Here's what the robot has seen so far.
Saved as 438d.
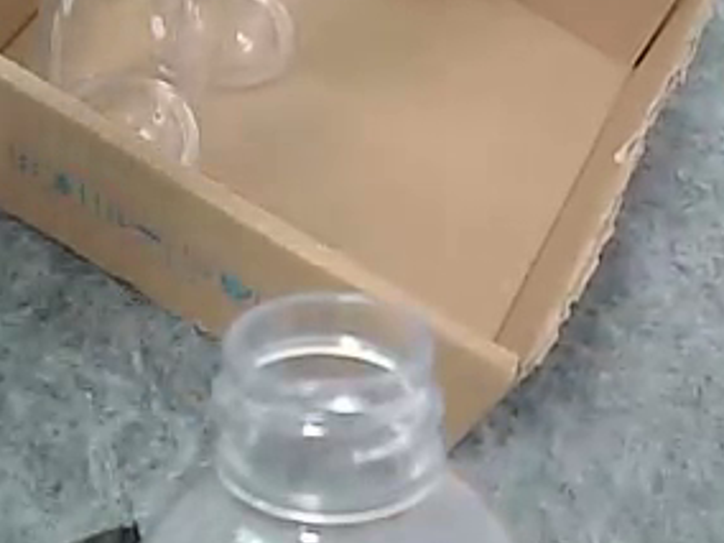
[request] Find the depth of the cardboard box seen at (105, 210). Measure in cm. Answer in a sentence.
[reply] I'd say 26.3 cm.
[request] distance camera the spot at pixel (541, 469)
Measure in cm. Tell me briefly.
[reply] Roughly 28.3 cm.
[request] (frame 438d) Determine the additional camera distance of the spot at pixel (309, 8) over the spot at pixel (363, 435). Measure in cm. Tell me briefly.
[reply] By about 24.0 cm.
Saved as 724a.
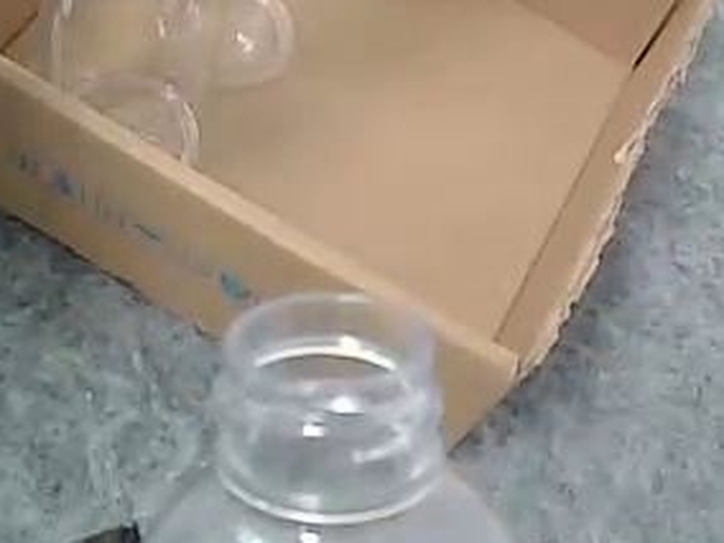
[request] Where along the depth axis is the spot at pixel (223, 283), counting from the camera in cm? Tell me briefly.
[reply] 26.2 cm, roughly.
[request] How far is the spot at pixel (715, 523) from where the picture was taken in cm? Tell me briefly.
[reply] About 28.7 cm.
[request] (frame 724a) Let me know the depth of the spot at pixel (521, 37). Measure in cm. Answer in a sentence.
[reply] The camera is 36.4 cm from the spot at pixel (521, 37).
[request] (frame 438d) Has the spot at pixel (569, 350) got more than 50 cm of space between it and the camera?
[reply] No
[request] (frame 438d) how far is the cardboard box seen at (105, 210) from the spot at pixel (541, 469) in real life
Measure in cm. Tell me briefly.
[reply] Somewhere around 12.3 cm.
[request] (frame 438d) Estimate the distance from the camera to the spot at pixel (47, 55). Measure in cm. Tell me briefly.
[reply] Looks like 31.1 cm.
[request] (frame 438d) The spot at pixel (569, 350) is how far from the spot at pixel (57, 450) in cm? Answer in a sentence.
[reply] It comes to 13.4 cm.
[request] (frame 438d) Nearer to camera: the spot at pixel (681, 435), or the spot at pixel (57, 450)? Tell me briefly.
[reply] The spot at pixel (57, 450), it seems.
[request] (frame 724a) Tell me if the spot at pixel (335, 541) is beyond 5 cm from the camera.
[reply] Yes
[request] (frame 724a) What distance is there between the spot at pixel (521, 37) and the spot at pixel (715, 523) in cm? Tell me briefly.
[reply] About 16.0 cm, straight-line.
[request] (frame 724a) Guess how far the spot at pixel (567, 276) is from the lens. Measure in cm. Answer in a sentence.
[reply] I'd say 25.9 cm.
